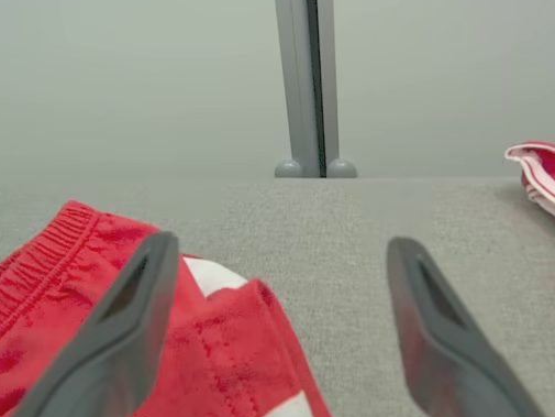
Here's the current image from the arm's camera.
In this image, the spot at (207,369) is behind the spot at (468,355) by roughly 5 cm.
Between the spot at (510,261) and the spot at (41,402), the lens is nearest to the spot at (41,402).
The spot at (151,92) lies at roughly 71 cm from the camera.
From where the picture was taken, the spot at (139,80) is about 71 cm away.
The z-distance from the camera to the spot at (123,123) is 74 cm.
